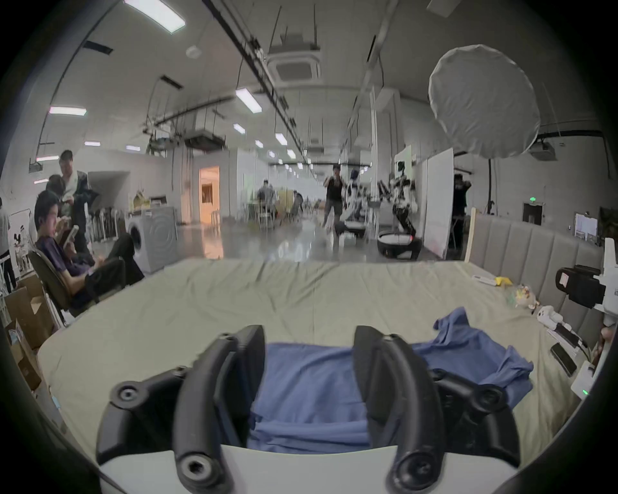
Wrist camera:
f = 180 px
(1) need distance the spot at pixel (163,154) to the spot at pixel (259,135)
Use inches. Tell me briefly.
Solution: Between the spot at pixel (163,154) and the spot at pixel (259,135), the distance is 159.3 in.
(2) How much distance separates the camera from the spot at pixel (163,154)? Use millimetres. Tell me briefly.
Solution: The spot at pixel (163,154) sits 5064 mm from the camera.
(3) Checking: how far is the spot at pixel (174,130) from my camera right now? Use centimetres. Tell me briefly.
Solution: The depth of the spot at pixel (174,130) is 473.3 cm.
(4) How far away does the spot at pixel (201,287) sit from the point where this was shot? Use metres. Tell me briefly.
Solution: The camera sees the spot at pixel (201,287) at a depth of 0.686 m.
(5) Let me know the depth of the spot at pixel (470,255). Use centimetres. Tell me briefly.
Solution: The spot at pixel (470,255) is at a depth of 99.8 cm.
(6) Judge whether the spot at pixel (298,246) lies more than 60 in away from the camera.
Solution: Yes
